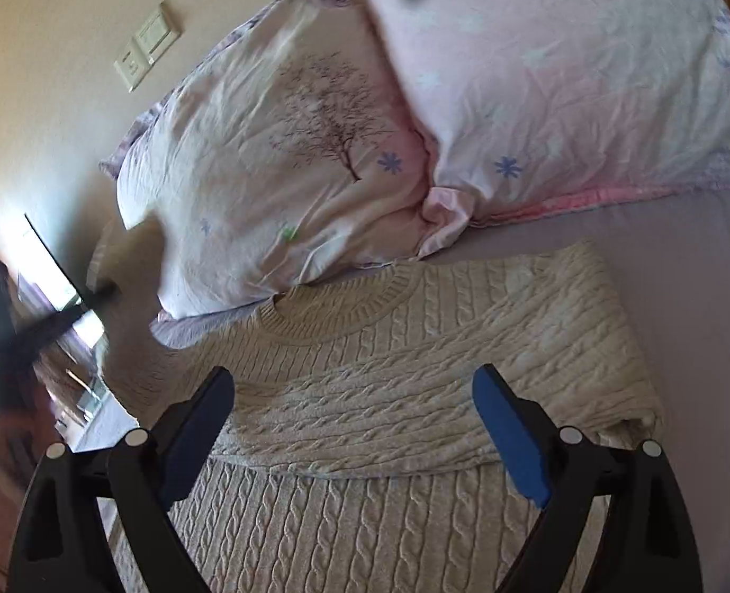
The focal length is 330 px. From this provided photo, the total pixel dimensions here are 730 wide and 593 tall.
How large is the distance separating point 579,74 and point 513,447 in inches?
10.33

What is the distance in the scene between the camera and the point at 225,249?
0.394 meters

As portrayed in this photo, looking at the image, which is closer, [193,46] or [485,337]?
[485,337]

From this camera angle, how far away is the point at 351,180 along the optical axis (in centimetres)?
32.8

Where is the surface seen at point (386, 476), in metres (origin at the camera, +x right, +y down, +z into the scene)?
(0.015, 0.119, 0.192)

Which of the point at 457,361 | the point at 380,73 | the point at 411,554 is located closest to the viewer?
the point at 411,554

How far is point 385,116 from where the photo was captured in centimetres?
30.2

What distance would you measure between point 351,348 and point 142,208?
420 millimetres

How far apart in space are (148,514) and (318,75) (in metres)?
0.348

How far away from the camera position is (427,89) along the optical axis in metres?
0.249

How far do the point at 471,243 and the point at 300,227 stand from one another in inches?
7.38

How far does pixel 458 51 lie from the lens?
0.204 meters

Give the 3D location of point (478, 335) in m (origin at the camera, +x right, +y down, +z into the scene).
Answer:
(0.082, 0.029, 0.224)

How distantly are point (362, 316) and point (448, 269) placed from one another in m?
0.093

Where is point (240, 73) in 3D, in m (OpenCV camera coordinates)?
(-0.136, -0.242, 0.274)

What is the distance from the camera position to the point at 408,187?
0.336 metres

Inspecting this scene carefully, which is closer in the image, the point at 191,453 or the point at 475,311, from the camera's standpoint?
the point at 191,453

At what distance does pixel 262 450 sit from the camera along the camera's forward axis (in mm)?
236

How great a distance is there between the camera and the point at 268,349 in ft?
1.148

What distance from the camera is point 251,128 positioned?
0.302 m

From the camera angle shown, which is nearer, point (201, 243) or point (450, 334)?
point (450, 334)

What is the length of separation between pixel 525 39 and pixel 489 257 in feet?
0.662

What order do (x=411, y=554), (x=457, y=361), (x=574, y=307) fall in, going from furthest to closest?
(x=457, y=361)
(x=574, y=307)
(x=411, y=554)
